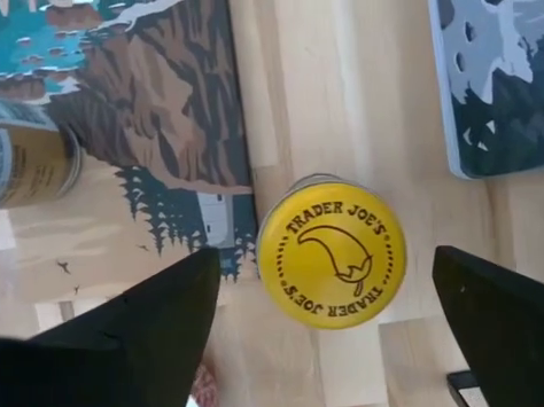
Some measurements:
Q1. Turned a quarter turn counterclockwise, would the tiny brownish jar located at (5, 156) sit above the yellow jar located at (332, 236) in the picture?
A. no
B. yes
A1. A

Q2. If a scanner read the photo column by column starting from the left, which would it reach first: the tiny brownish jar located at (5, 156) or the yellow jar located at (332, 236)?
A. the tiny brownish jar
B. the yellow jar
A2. A

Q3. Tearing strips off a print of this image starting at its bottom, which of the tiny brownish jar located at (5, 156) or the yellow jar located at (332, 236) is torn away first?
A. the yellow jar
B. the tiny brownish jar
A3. A

